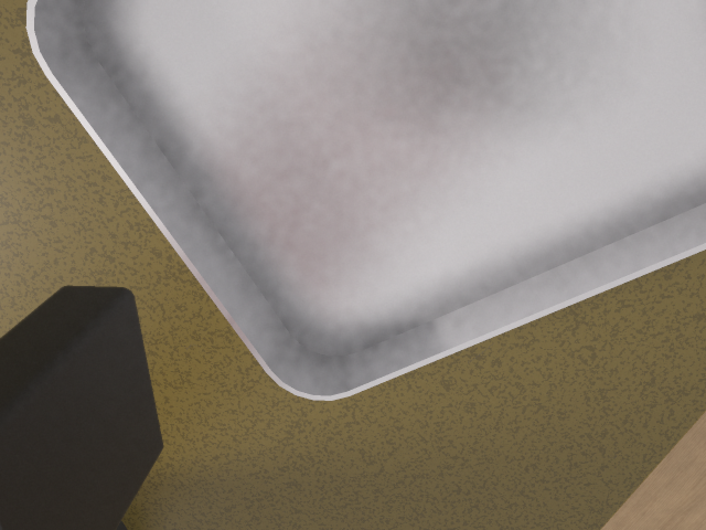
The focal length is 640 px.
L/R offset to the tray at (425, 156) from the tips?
0.3 inches to the left
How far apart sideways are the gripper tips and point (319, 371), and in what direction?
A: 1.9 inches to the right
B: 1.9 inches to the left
B
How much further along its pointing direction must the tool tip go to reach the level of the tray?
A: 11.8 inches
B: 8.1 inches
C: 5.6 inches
C
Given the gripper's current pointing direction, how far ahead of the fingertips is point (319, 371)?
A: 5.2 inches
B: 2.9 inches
A
